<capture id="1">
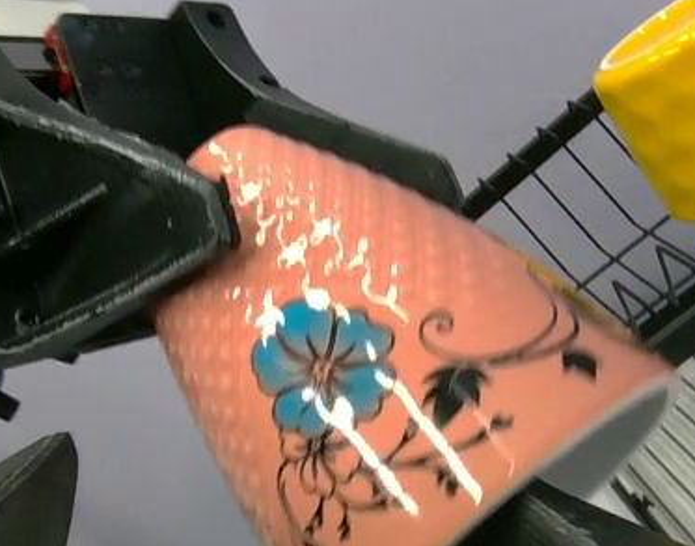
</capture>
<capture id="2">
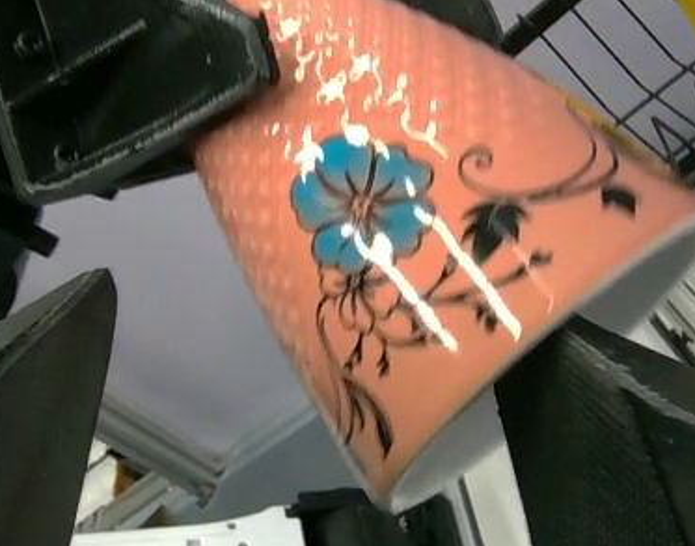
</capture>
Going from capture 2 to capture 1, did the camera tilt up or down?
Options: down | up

up

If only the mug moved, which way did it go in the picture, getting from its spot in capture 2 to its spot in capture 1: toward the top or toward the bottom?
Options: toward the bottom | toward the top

toward the bottom

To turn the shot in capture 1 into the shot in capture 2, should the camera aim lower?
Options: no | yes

yes

